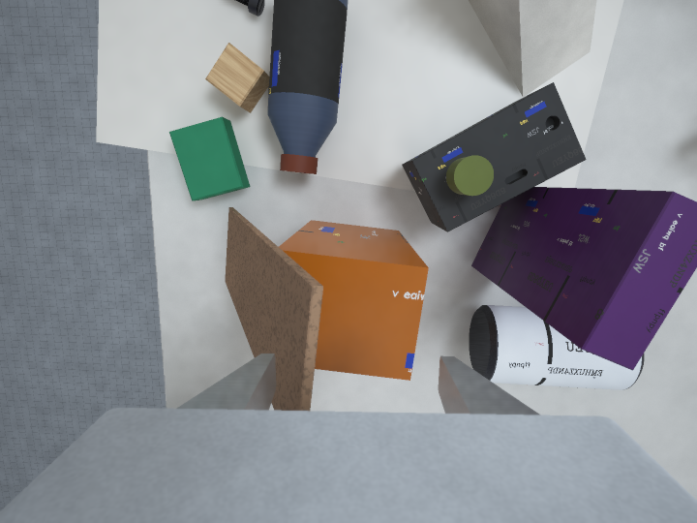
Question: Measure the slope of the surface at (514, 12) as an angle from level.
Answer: approx. 89 deg

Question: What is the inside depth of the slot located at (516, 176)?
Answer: approx. 0.8 centimetres

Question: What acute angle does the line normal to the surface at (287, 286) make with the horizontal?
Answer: approx. 24 deg

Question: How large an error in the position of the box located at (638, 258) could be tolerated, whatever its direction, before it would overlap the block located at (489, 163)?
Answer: approx. 0.4 centimetres

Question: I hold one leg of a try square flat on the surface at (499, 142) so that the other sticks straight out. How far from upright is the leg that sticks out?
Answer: approx. 0 deg

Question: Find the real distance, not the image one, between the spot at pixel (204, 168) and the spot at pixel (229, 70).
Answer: approx. 7.9 centimetres

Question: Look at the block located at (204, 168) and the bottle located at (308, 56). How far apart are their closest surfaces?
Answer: approx. 3.5 centimetres

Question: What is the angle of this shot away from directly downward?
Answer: approx. 12 deg

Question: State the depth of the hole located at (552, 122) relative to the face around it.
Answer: approx. 0.8 centimetres

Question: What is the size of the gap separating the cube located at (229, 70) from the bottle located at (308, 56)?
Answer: approx. 0.4 centimetres

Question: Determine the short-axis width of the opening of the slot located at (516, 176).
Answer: approx. 0.6 centimetres

